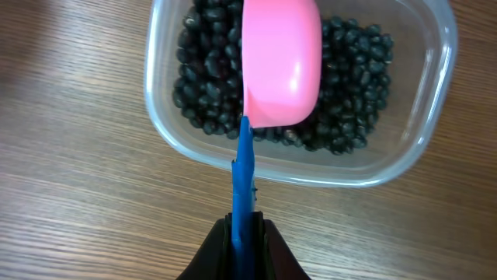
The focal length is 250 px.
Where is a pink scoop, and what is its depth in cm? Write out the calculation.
Pixel: (282, 22)
Endpoints: (242, 63), (321, 63)
Apparent span = 321 - 242 = 79 px
True span: about 3.5 cm
Distance = focal length * true span / apparent span = 250 * 3.5 / 79 = 11.1 cm
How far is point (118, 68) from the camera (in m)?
0.199
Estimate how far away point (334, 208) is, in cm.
22.7
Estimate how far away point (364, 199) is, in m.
0.226
